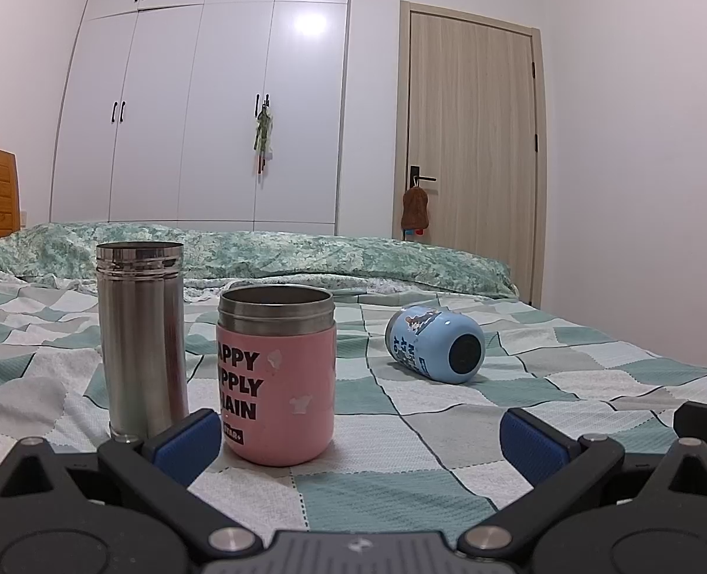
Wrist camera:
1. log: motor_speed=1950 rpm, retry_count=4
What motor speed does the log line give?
The log line gives a motor speed of 1950 rpm.
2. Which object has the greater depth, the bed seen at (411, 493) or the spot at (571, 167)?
spot at (571, 167)
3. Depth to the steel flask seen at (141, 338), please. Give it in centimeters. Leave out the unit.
25.7
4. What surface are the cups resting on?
They are on a bed covered with a checkered cloth.
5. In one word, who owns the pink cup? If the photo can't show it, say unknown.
Unknown.
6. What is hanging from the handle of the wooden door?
A brown item is hanging from the door handle.
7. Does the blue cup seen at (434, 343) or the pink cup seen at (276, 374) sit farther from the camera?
blue cup
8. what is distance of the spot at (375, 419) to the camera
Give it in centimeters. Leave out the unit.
36.2
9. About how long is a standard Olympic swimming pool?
A standard Olympic swimming pool is 50 metres long.
